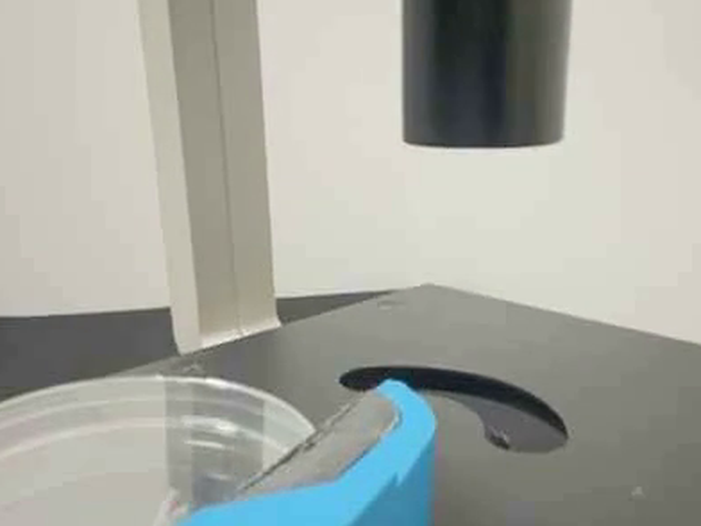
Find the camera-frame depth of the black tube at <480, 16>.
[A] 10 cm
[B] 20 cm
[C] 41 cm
[B] 20 cm
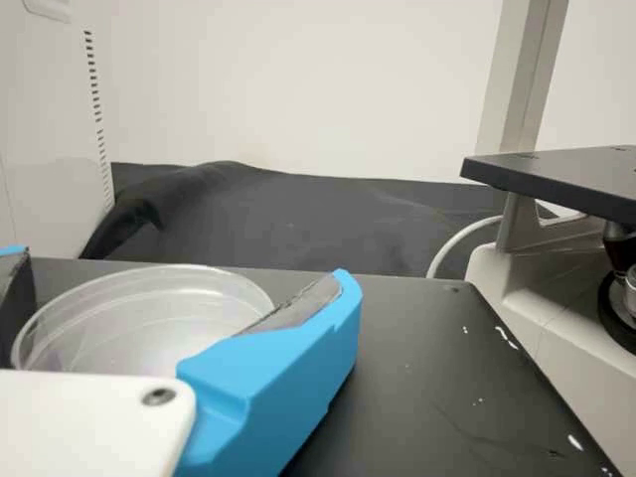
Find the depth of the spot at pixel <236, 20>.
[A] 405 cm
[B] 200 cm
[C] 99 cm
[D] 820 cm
[C] 99 cm
